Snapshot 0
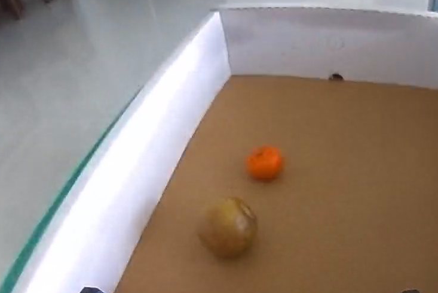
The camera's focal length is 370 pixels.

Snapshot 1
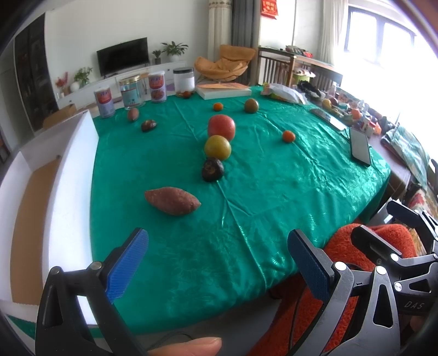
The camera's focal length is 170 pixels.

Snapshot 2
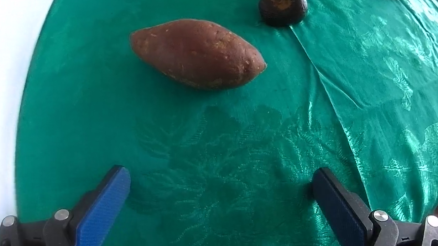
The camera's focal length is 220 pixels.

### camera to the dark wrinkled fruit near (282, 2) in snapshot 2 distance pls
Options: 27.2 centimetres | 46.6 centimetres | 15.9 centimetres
15.9 centimetres

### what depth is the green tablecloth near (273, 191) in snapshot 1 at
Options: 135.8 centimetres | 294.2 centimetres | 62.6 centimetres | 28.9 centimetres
28.9 centimetres

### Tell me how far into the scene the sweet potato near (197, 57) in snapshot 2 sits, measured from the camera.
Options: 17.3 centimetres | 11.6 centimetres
11.6 centimetres

